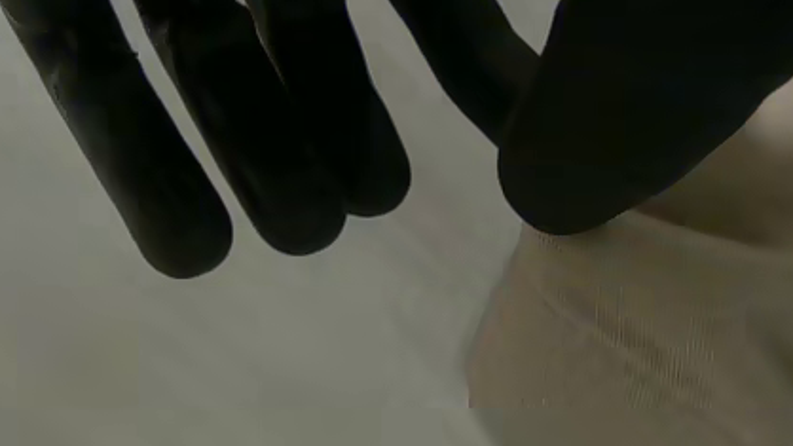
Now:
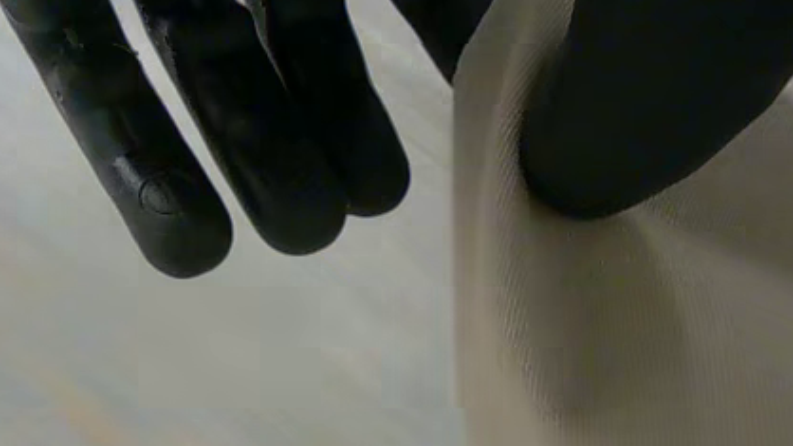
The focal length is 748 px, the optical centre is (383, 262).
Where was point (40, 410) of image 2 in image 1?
out of view
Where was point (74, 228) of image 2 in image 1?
out of view
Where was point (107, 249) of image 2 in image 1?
out of view
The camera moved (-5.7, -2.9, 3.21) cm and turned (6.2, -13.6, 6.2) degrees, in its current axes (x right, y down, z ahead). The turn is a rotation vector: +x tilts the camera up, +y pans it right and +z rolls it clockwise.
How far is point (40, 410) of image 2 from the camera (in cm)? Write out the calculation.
Match in image 1: out of view, so can't triangulate
Depth by eye ~ 59.4 cm
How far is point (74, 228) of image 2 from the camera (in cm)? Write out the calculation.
Match in image 1: out of view, so can't triangulate
Depth by eye ~ 62.1 cm
